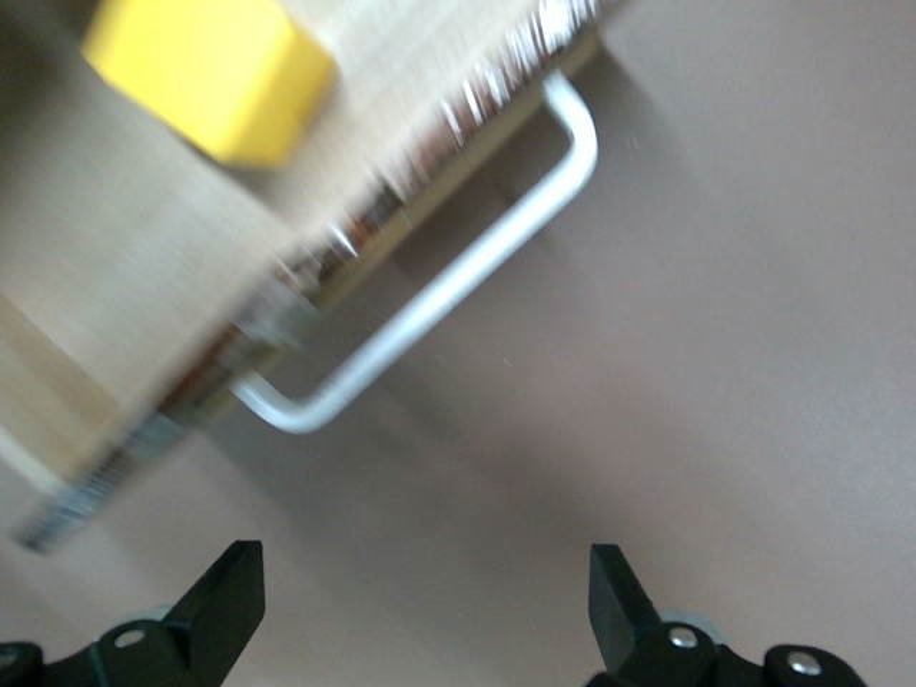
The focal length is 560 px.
Would a person facing the camera need to reach to their right to get the yellow cube @ <226, 70>? Yes.
From the camera's view, does the yellow cube @ <226, 70> add to the count of things on the gripper's right side? No.
